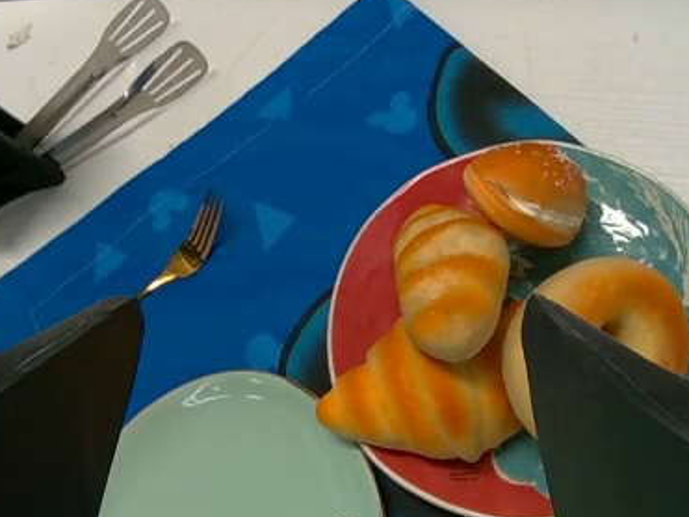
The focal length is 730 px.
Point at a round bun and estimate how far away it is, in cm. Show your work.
Position in the image: (528, 186)
Edges: (487, 152), (578, 229)
Apparent span = √((578 - 487)² + (229 - 152)²) = 119 px
Physical span ≈ 6.2 cm
Depth = focal length × physical span / apparent span = 730 × 6.2 / 119 = 38.0 cm
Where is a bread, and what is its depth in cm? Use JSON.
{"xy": [448, 253], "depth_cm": 35.3}
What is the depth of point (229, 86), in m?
0.58
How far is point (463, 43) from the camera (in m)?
0.52
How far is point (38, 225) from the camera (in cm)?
58.4
